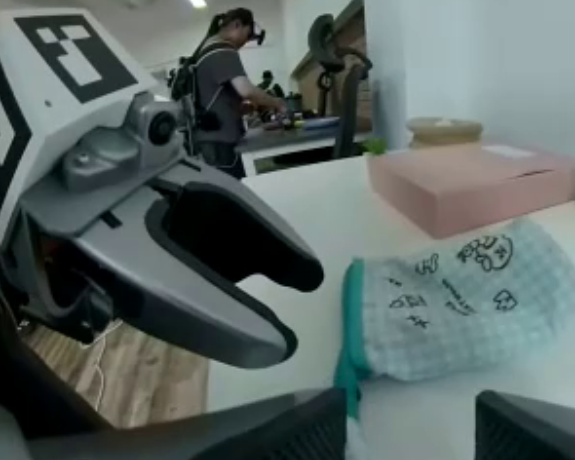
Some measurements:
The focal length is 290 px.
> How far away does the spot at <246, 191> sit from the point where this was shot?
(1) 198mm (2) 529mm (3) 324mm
(1) 198mm
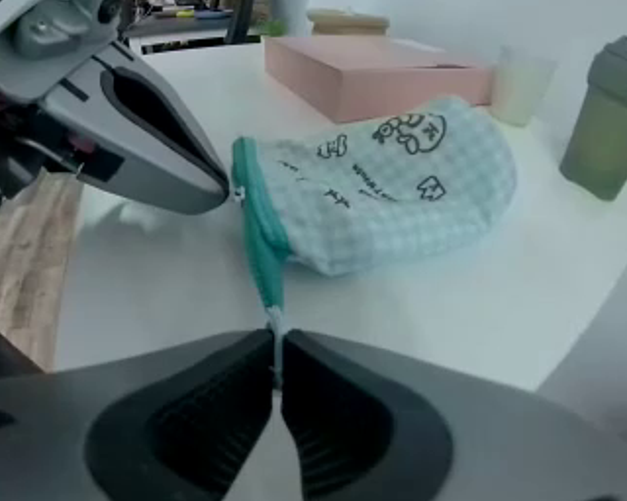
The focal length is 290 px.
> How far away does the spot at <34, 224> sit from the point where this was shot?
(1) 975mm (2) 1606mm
(1) 975mm
